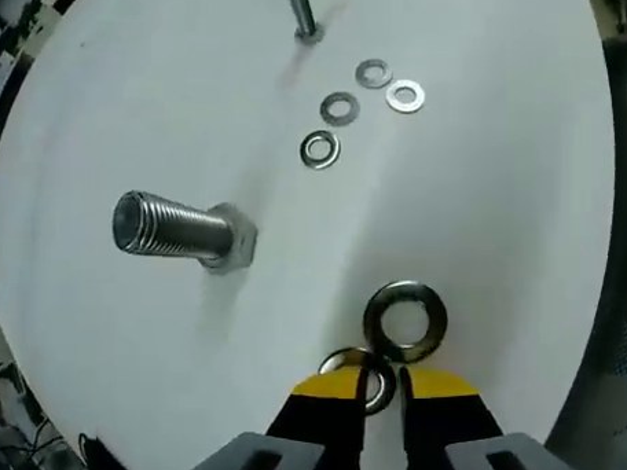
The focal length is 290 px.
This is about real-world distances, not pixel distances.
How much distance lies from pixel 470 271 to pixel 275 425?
102 mm

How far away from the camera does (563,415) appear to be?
0.092m

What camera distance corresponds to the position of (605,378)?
0.086 metres

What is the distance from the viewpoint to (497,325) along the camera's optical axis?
11.0 cm

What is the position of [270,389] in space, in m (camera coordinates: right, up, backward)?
(-0.026, -0.078, -0.134)

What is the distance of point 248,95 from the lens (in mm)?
153

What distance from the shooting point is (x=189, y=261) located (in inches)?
5.95

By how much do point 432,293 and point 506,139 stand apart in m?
0.087

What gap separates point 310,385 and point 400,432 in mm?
67

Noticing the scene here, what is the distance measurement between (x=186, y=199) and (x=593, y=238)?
22.5cm

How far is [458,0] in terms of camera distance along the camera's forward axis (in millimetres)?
130

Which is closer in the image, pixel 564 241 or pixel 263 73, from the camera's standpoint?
pixel 564 241

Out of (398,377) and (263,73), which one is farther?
(263,73)

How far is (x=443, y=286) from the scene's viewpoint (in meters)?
0.119

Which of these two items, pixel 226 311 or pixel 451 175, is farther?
pixel 226 311

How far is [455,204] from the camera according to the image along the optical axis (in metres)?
0.121

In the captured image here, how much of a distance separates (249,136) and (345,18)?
3.82 inches

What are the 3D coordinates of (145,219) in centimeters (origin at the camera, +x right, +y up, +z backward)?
(-5.4, 0.5, -8.0)

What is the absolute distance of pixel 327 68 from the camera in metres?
0.144

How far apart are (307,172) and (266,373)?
4.01 inches

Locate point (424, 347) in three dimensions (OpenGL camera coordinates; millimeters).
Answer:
(48, -51, -117)
